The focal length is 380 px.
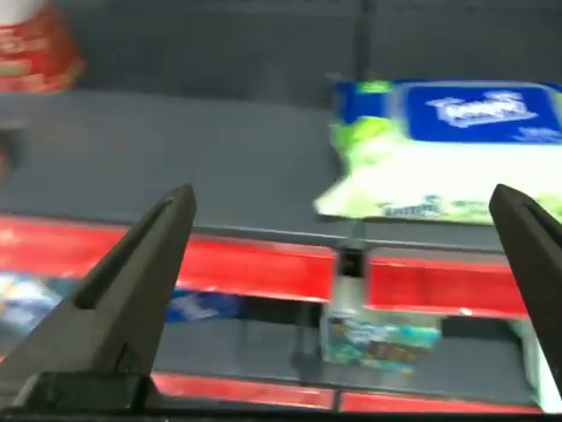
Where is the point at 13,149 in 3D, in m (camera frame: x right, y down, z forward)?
(-0.212, -0.049, 0.326)

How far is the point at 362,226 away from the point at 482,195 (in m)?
0.077

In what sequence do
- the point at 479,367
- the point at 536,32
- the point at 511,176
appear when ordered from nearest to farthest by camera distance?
the point at 511,176
the point at 536,32
the point at 479,367

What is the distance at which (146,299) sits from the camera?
0.304ft

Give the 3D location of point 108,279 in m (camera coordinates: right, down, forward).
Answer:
(-0.038, 0.015, 0.089)

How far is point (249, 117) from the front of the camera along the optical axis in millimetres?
330

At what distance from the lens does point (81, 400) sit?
0.063m

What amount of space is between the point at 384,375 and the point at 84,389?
594 millimetres

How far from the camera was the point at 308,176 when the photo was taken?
11.23 inches

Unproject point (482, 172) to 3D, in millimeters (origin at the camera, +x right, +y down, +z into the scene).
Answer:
(120, -23, 219)

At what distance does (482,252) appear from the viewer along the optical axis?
0.786 feet

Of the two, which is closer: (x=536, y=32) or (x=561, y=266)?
(x=561, y=266)

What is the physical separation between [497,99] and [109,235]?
0.275m

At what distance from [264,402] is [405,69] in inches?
20.80

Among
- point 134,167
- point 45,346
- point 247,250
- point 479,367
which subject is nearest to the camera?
point 45,346

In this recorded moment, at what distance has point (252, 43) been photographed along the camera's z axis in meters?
0.399

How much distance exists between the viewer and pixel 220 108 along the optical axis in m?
0.340

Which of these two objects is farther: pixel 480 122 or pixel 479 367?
pixel 479 367

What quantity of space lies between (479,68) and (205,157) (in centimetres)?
26.7

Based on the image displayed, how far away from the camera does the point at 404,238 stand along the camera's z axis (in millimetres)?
248

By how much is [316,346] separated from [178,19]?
1.630 feet

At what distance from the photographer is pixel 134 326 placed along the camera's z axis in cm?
8.6

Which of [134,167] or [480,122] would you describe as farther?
[134,167]
